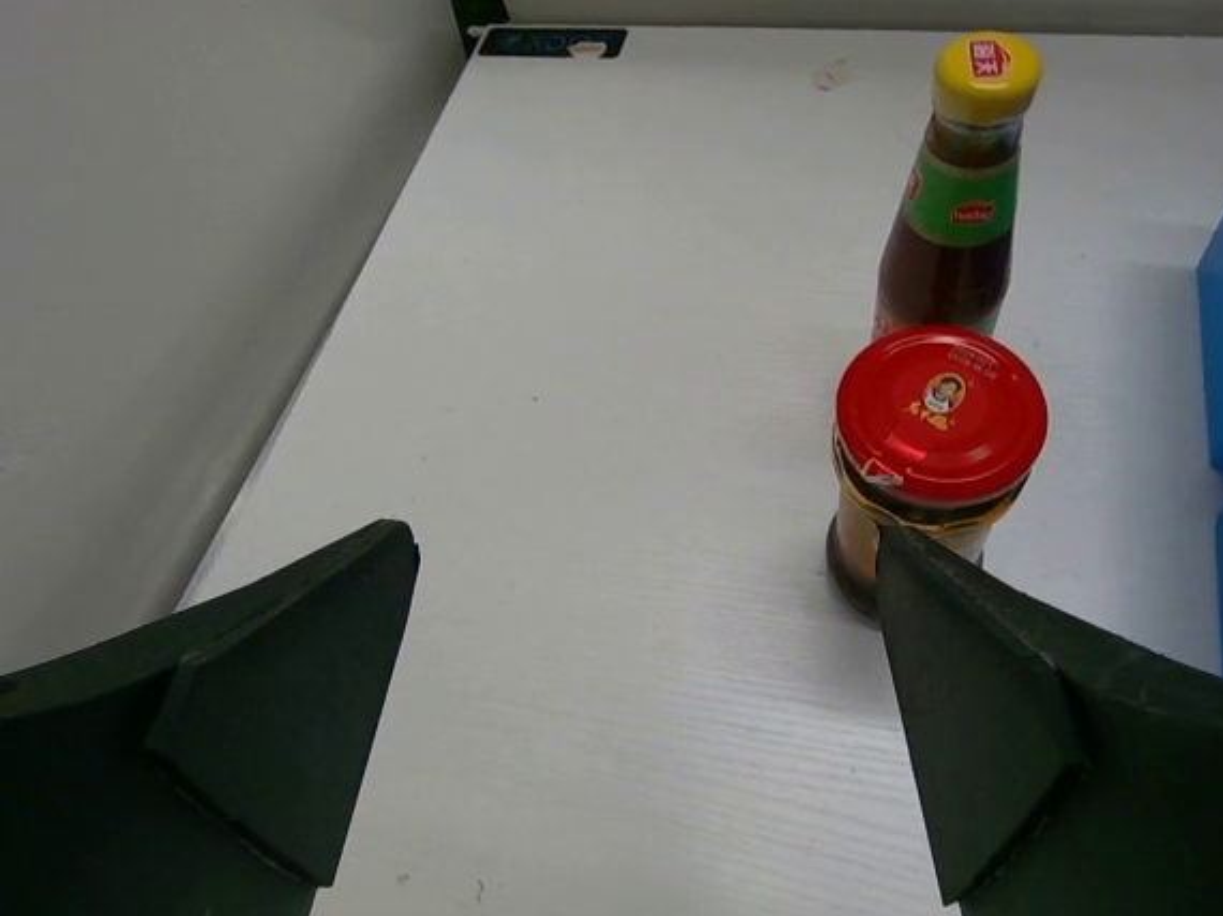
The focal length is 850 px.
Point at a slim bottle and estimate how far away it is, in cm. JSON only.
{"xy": [947, 258], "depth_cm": 31.5}
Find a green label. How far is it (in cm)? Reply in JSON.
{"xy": [951, 204], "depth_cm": 29.7}
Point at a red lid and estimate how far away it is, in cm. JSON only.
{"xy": [940, 417], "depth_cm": 26.3}
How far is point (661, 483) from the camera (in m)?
0.42
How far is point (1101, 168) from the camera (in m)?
0.49
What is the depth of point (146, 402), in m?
0.44
